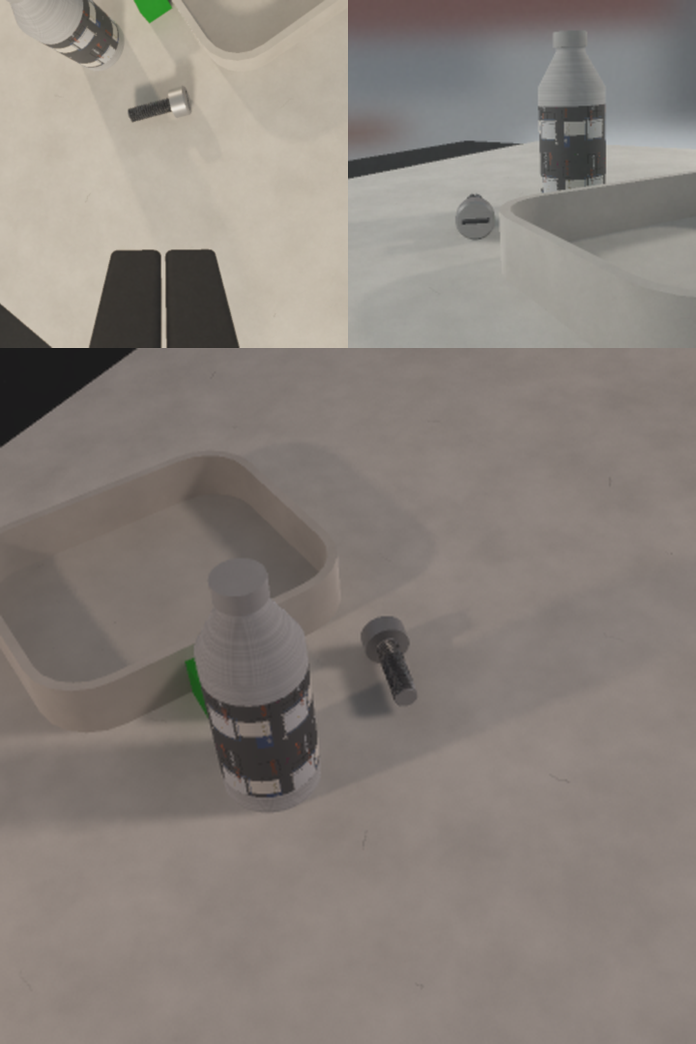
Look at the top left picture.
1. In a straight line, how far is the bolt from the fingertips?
Approximately 0.309 m.
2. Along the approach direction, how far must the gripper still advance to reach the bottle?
Approximately 0.275 m.
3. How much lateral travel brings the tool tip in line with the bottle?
Left 0.079 m.
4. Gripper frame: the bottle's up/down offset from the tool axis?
Up 0.070 m.
